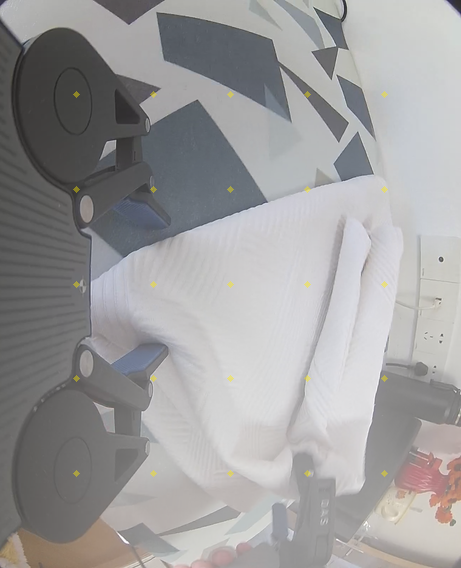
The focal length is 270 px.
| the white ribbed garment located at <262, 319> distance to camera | 7.3 in |
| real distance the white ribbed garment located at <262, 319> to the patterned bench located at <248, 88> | 8.2 in |
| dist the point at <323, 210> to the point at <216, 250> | 5.5 in |
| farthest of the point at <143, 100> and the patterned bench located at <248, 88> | The patterned bench located at <248, 88> |
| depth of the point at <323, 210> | 9.4 in |
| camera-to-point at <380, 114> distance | 14.4 in |
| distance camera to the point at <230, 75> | 7.2 in |
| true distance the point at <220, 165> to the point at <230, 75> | 3.8 in |
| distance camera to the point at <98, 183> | 2.6 in |
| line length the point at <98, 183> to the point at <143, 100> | 5.1 in |
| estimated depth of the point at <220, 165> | 7.5 in |
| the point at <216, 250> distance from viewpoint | 6.2 in |
